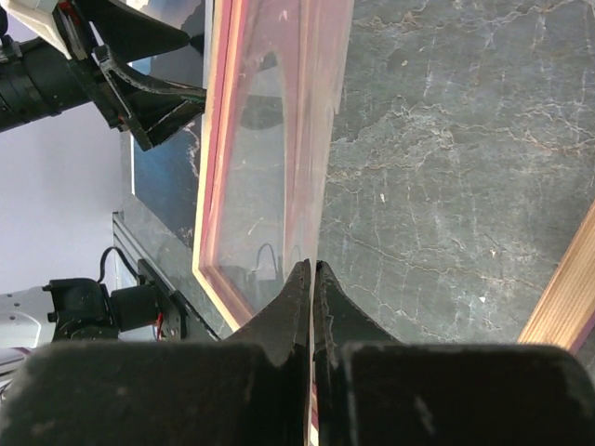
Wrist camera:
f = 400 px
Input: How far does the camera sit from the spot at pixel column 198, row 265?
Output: The depth is 449 mm.
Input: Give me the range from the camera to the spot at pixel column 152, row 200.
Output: It's roughly 596 mm from the lens.
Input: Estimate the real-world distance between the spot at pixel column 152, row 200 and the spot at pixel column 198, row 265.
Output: approx 196 mm
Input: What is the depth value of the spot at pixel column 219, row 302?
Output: Roughly 411 mm from the viewpoint.
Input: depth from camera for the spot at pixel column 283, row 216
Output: Roughly 325 mm.
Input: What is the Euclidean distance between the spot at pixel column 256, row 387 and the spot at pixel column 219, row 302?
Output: Best guess: 386 mm.
